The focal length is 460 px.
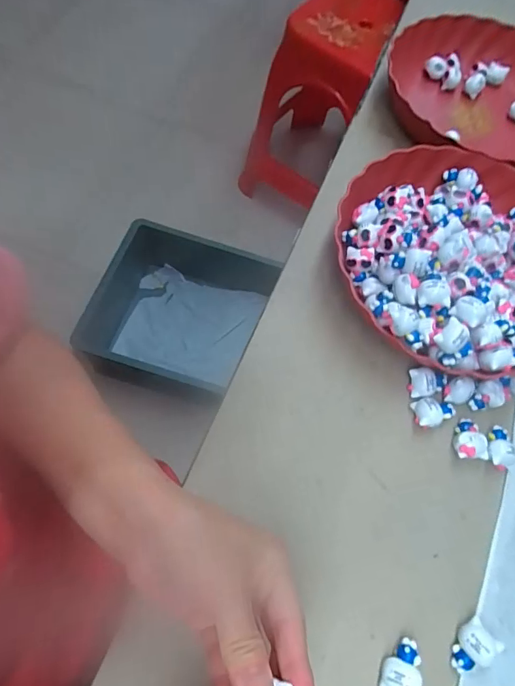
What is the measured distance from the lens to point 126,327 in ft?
3.899

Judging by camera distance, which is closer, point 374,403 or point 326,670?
point 326,670

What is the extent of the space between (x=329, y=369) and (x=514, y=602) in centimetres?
22.1

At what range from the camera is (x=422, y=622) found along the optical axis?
1.071 ft

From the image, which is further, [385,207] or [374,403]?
[385,207]

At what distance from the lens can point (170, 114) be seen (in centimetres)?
139.1

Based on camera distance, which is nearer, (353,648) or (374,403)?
(353,648)

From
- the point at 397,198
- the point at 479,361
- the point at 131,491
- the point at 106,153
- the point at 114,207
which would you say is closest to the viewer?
the point at 131,491

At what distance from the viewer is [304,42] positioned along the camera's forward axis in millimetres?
961

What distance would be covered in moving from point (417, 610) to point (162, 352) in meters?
0.940

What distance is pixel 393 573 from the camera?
1.132 ft

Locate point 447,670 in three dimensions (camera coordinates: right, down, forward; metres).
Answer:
(0.133, 0.229, 0.311)

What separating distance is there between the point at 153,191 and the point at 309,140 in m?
0.597

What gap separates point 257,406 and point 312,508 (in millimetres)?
95

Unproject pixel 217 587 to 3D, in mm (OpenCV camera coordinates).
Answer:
(-20, 123, 230)

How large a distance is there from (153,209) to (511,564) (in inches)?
66.92

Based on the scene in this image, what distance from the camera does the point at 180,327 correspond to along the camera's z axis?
121.2 cm

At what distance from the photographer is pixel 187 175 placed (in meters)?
1.619

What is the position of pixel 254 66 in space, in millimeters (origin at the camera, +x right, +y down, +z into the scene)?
(-6, -743, 1234)

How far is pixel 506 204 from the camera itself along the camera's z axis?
1.531 feet

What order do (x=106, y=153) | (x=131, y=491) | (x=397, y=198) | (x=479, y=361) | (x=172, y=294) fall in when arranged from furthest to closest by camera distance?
(x=106, y=153), (x=172, y=294), (x=397, y=198), (x=479, y=361), (x=131, y=491)

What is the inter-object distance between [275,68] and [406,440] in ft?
3.159

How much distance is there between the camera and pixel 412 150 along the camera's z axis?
454mm
